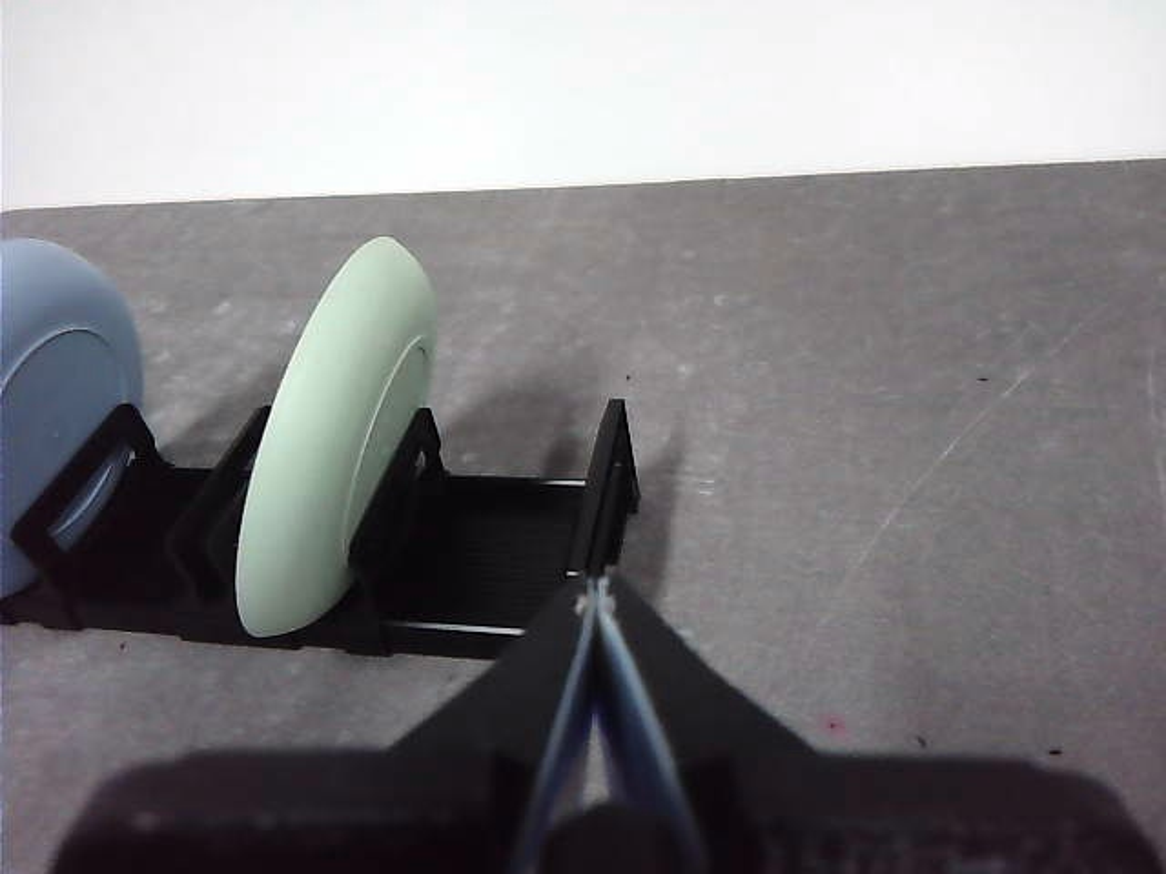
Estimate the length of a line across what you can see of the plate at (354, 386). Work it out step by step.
Real size ≈ 18.2 cm
Edge pixels: (253, 634), (409, 254)
Apparent size = √((409 - 253)² + (634 - 254)²) = 411 px
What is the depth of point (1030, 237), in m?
0.62
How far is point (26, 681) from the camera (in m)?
0.45
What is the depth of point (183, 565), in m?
0.41
